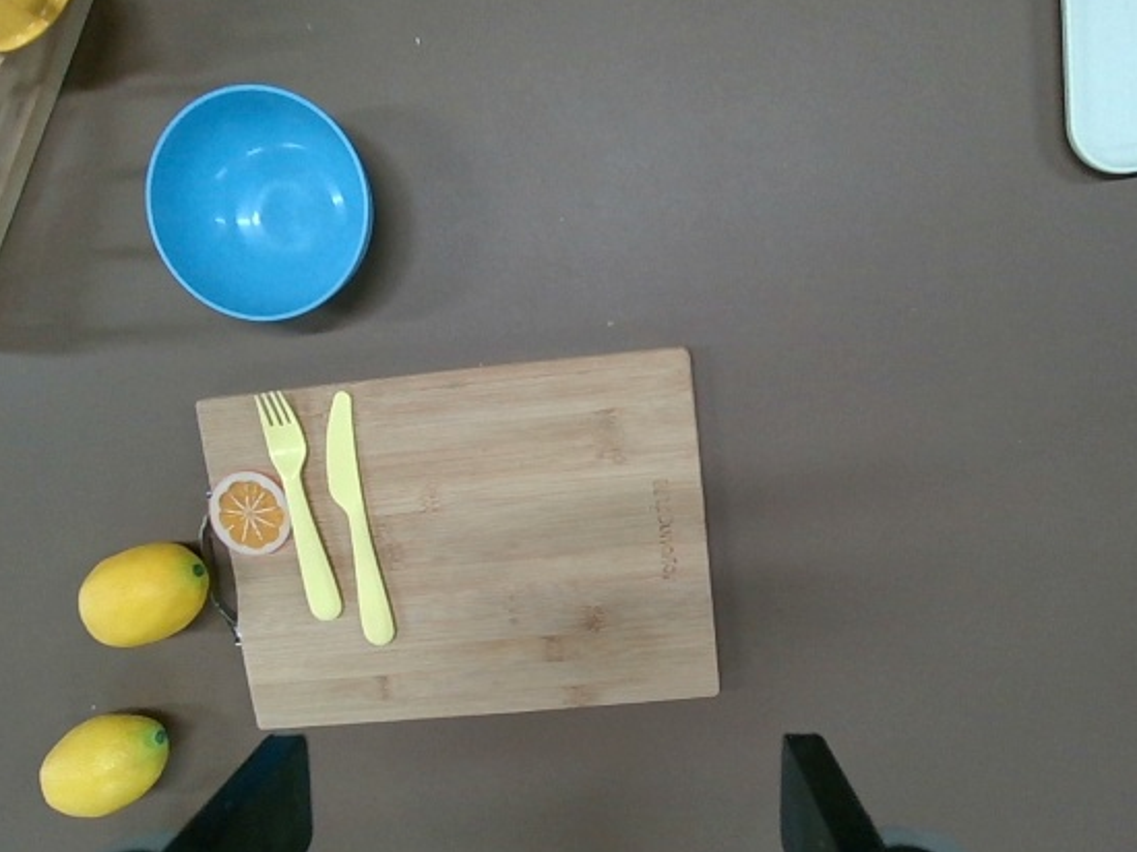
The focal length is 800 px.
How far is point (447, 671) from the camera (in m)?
0.555
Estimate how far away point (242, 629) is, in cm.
55.8
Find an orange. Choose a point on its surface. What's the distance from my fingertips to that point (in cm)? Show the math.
Where the fingertips would meet: at (547, 752), depth ≈ 16.4 cm
Orange: at (249, 507), depth ≈ 53.9 cm
Ahead = object depth - fingertip depth = 53.9 - 16.4 = 37.5 cm
Right of the fingertips ≈ -22.5 cm
Down from the fingertips ≈ -2.3 cm
Distance = √(ahead² + right² + down²) = √(37.5² + (-22.5)² + (-2.3)²) = 43.8 cm
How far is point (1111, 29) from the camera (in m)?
0.477
